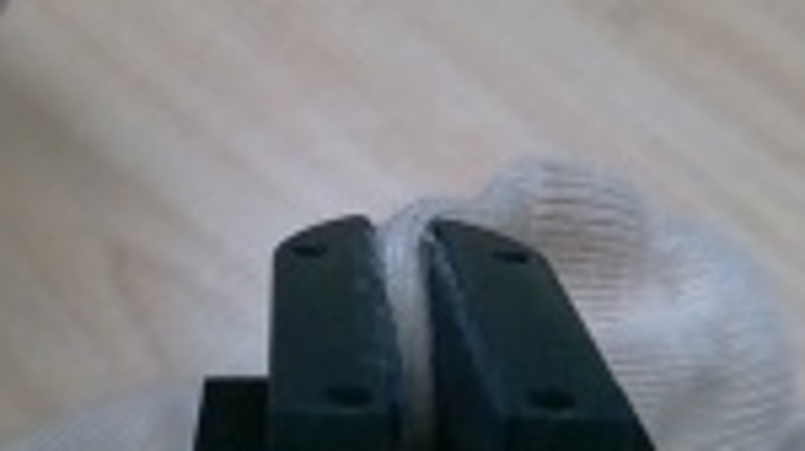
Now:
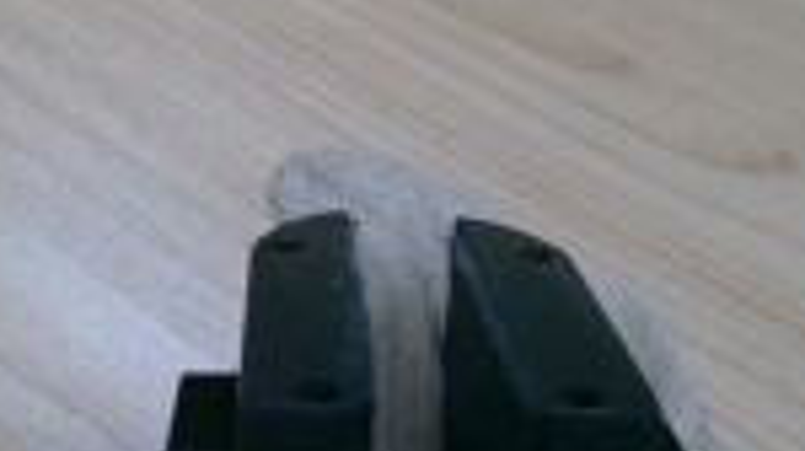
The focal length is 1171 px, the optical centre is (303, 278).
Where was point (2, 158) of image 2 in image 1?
[796, 5]
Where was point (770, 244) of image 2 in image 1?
out of view
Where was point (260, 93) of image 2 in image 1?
out of view
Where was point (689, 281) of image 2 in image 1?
out of view
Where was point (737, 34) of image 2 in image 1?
out of view
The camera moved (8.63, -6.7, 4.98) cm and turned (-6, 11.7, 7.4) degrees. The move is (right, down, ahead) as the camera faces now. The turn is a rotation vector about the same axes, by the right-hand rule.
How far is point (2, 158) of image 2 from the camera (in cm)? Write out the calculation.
Same point in image 1: (796, 5)
Lens distortion: small
Corrected for the turn = (796, 5) rotated by (6, -11.7, -7.4) degrees = (500, -153)
Disparity in x = 500 - 2 = 498 px
Pixels from centre = 500 - 303 = 197 px
Depth = (focal length × move right - pixels from centre × move ahead) / disparity = (1171 × 8.63 - 197 × 4.98) / 498 = (10105.73 - 981.06) / 498 = 9124.67 / 498 = 18.3 cm
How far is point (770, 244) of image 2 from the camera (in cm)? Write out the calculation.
Same point in image 1: out of view, so can't triangulate
Estimated depth ≈ 19.2 cm
